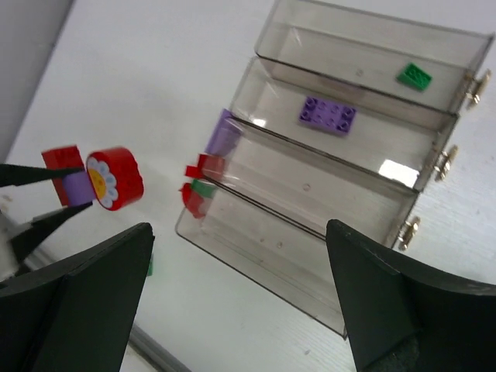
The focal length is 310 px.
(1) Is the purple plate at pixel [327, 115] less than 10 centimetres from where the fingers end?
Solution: Nope.
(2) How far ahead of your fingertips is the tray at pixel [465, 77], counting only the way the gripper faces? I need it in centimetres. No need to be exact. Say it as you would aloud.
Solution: Twenty-one centimetres.
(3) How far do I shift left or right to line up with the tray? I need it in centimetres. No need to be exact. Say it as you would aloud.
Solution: Right by twenty-four centimetres.
